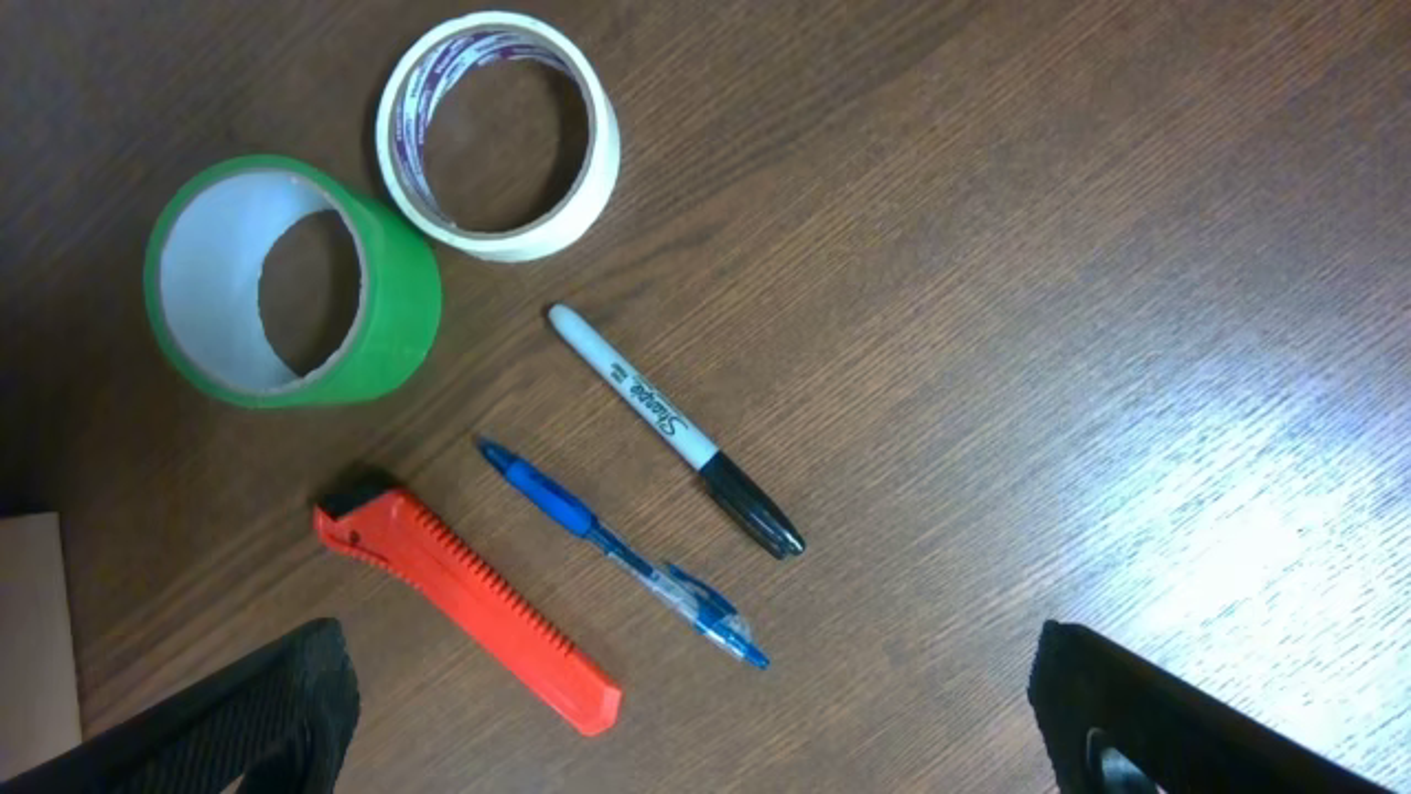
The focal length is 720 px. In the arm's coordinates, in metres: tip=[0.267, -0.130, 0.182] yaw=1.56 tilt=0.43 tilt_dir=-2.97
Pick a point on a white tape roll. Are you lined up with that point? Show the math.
White tape roll: pixel (492, 36)
Going straight down, the gripper lands at: (741, 485)
Error right in the image ≈ -0.096 m
Error up in the image ≈ 0.173 m
Image right, in the arm's axes = (cos(yaw), sin(yaw)) = (cos(1.56), sin(1.56)) = (0.011, 1.000)
Image up, in the arm's axes = (-sin(yaw), cos(yaw)) = (-1.000, 0.011)
Move = error right × image right + error up × image up = -0.096 × (0.011, 1.000) + 0.173 × (-1.000, 0.011) = (-0.174, -0.094) m
Goal = tip + move = (0.267, -0.130) + (-0.174, -0.094) = (0.093, -0.224) m
Length of the move = √((-0.174)² + (-0.094)²) = 0.198 m
Lined up (within 0.02 m)? 0.198 ≥ 0.02, so no
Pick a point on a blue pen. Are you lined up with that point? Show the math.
Blue pen: pixel (673, 585)
Going straight down, the gripper lands at: (741, 485)
Error right in the image ≈ -0.027 m
Error up in the image ≈ -0.041 m
Image right, in the arm's axes = (cos(yaw), sin(yaw)) = (cos(1.56), sin(1.56)) = (0.011, 1.000)
Image up, in the arm's axes = (-sin(yaw), cos(yaw)) = (-1.000, 0.011)
Move = error right × image right + error up × image up = -0.027 × (0.011, 1.000) + (-0.041) × (-1.000, 0.011) = (0.041, -0.027) m
Goal = tip + move = (0.267, -0.130) + (0.041, -0.027) = (0.308, -0.157) m
Length of the move = √(0.041² + (-0.027)²) = 0.049 m
Lined up (within 0.02 m)? 0.049 ≥ 0.02, so no
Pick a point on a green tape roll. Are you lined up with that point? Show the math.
Green tape roll: pixel (252, 195)
Going straight down, the gripper lands at: (741, 485)
Error right in the image ≈ -0.183 m
Error up in the image ≈ 0.110 m
Image right, in the arm's axes = (cos(yaw), sin(yaw)) = (cos(1.56), sin(1.56)) = (0.011, 1.000)
Image up, in the arm's axes = (-sin(yaw), cos(yaw)) = (-1.000, 0.011)
Move = error right × image right + error up × image up = -0.183 × (0.011, 1.000) + 0.110 × (-1.000, 0.011) = (-0.112, -0.182) m
Goal = tip + move = (0.267, -0.130) + (-0.112, -0.182) = (0.155, -0.312) m
Length of the move = √((-0.112)² + (-0.182)²) = 0.214 m
Lined up (within 0.02 m)? 0.214 ≥ 0.02, so no
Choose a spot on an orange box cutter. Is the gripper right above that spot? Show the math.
Orange box cutter: pixel (375, 526)
Going straight down, the gripper lands at: (741, 485)
Error right in the image ≈ -0.145 m
Error up in the image ≈ -0.018 m
Image right, in the arm's axes = (cos(yaw), sin(yaw)) = (cos(1.56), sin(1.56)) = (0.011, 1.000)
Image up, in the arm's axes = (-sin(yaw), cos(yaw)) = (-1.000, 0.011)
Move = error right × image right + error up × image up = -0.145 × (0.011, 1.000) + (-0.018) × (-1.000, 0.011) = (0.016, -0.145) m
Goal = tip + move = (0.267, -0.130) + (0.016, -0.145) = (0.283, -0.275) m
Length of the move = √(0.016² + (-0.145)²) = 0.146 m
Lined up (within 0.02 m)? 0.146 ≥ 0.02, so no
